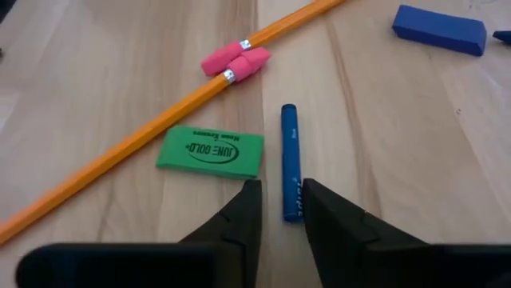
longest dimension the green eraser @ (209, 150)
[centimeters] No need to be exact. About 4 cm.
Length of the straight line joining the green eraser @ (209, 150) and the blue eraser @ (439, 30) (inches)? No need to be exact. About 5 in.
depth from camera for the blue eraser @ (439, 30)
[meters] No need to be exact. About 0.14 m.
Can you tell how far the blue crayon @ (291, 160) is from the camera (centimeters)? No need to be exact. About 11 cm.
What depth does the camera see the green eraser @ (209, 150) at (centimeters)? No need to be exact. About 11 cm.
